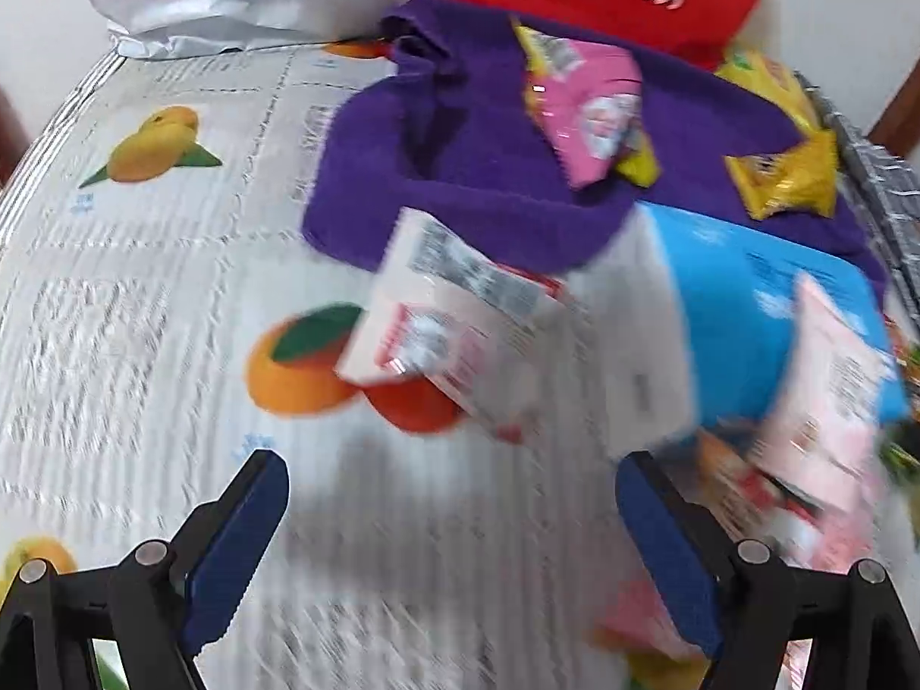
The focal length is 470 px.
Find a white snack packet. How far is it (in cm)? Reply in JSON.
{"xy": [458, 319], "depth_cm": 15.9}
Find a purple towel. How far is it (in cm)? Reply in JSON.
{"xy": [441, 138], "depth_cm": 23.1}
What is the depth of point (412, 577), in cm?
13.8
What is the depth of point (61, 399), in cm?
13.9
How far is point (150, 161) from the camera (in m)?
0.20
